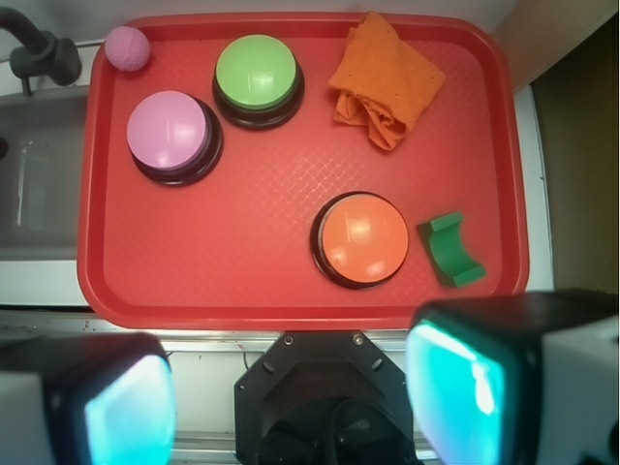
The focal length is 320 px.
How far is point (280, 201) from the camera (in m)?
0.30
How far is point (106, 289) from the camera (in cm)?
29.0
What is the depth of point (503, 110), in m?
0.30
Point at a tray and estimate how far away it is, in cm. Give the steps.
Location: (252, 300)
Opposite edges: (82, 171), (520, 171)
Apparent size = 520 - 82 = 438 px
True size ≈ 41.4 cm
Distance = focal length · true size / apparent size = 320 · 41.4 / 438 = 30.2 cm
